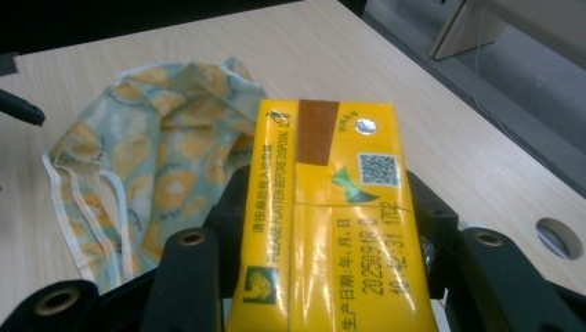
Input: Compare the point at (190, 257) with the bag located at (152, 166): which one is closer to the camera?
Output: The point at (190, 257).
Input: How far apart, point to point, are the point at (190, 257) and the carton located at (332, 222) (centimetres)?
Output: 3.3 centimeters.
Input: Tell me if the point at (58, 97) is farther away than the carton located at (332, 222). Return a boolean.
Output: True
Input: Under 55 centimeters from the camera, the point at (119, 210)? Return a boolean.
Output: True
